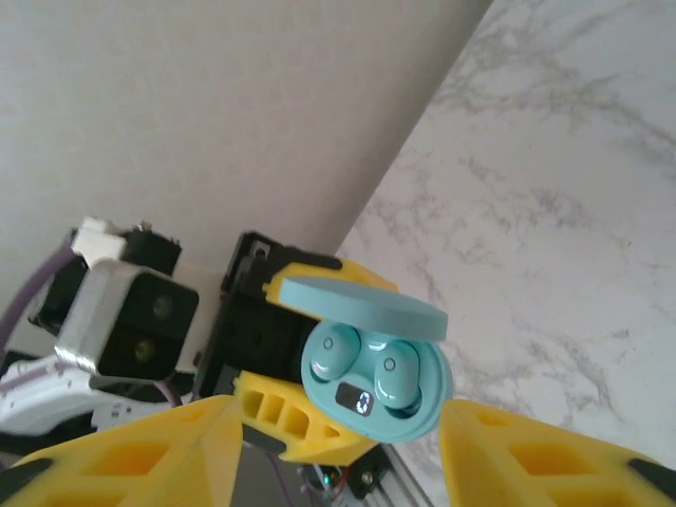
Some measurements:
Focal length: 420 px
<question>How much reach is still needed along the approach axis to get level with the earbud at (334, 354)? In cm, please. A rough figure will do. Reply in plain English.</question>
<answer>5 centimetres ahead.</answer>
<question>Work out how far the gripper fingertips are from the teal case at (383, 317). In cm, please. A rough figure will do. Reply in plain English.</question>
<answer>The teal case is 3 centimetres away.</answer>
<question>Is my end effector aligned on the earbud at (334, 354) inside 4.4 centimetres?</question>
<answer>yes</answer>
